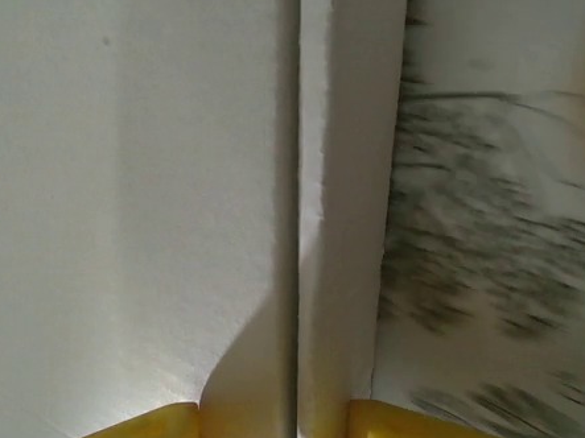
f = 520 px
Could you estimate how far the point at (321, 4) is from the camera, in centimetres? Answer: 6.1cm
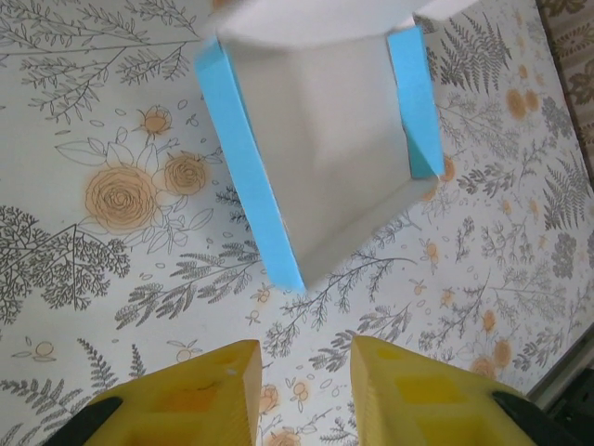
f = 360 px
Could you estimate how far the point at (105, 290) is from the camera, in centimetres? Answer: 20.8cm
